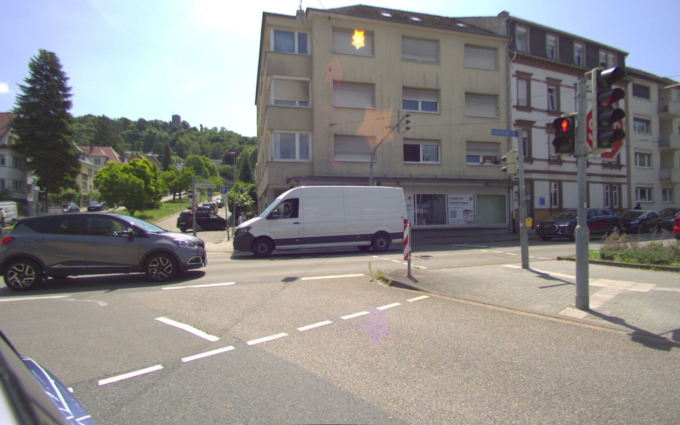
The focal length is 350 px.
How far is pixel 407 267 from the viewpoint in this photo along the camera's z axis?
30.2 ft

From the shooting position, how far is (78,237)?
745cm

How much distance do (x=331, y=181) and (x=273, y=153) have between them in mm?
3801

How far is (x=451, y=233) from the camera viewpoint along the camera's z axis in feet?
70.5

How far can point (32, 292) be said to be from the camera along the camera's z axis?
6929mm

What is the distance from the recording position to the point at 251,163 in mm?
74250

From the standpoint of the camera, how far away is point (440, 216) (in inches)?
1050

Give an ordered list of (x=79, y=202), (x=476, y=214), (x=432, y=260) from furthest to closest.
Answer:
(x=79, y=202)
(x=476, y=214)
(x=432, y=260)

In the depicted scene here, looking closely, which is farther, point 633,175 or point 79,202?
point 79,202

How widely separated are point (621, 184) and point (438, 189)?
1744cm

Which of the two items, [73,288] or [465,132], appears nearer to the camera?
[73,288]

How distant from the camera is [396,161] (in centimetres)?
2047

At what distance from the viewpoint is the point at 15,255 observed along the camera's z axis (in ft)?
23.4

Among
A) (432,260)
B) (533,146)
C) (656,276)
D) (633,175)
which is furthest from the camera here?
(633,175)

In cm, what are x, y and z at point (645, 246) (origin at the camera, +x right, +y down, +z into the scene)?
(874, 97, 995)

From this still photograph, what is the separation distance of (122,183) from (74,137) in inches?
978

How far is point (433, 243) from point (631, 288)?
11.9m

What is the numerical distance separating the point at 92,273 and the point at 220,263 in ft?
12.2

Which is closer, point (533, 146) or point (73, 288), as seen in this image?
point (73, 288)

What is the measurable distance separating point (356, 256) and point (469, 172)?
12682 millimetres

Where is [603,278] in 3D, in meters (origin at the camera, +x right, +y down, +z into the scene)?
(5.36, 1.30, 7.06)

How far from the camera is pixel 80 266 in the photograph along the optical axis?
291 inches

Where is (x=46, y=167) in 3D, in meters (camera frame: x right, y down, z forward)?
(-38.33, -5.66, 47.06)
